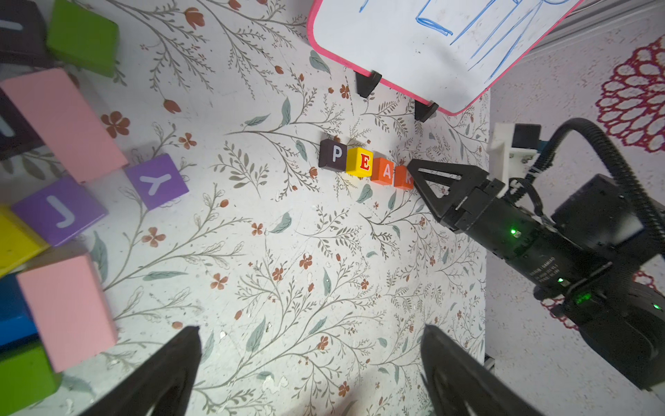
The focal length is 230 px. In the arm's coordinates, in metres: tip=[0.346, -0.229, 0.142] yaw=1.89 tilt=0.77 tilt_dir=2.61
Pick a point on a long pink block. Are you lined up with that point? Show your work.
Long pink block: pixel (61, 289)
Going straight down, the gripper lands at: (223, 267)
Gap right in the picture ≈ -0.099 m
Gap up in the picture ≈ 0.004 m
Picture right, in the arm's axes = (cos(yaw), sin(yaw)) = (cos(1.89), sin(1.89)) = (-0.314, 0.949)
Picture up, in the arm's axes = (-sin(yaw), cos(yaw)) = (-0.949, -0.314)
Move = gap right · picture right + gap up · picture up = -0.099 · (-0.314, 0.949) + 0.004 · (-0.949, -0.314) = (0.027, -0.095) m
Goal = tip + move = (0.346, -0.229) + (0.027, -0.095) = (0.373, -0.324) m
Length of the move = √(0.027² + (-0.095)²) = 0.099 m
Lined up (within 0.02 m)? 0.099 ≥ 0.02, so no
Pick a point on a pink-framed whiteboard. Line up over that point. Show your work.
Pink-framed whiteboard: pixel (442, 48)
Going straight down, the gripper lands at: (223, 267)
Gap right in the picture ≈ 0.241 m
Gap up in the picture ≈ 0.235 m
Picture right, in the arm's axes = (cos(yaw), sin(yaw)) = (cos(1.89), sin(1.89)) = (-0.314, 0.949)
Picture up, in the arm's axes = (-sin(yaw), cos(yaw)) = (-0.949, -0.314)
Move = gap right · picture right + gap up · picture up = 0.241 · (-0.314, 0.949) + 0.235 · (-0.949, -0.314) = (-0.299, 0.155) m
Goal = tip + move = (0.346, -0.229) + (-0.299, 0.155) = (0.047, -0.074) m
Length of the move = √((-0.299)² + 0.155²) = 0.337 m
Lined up before the move (within 0.02 m)? 0.337 ≥ 0.02, so no
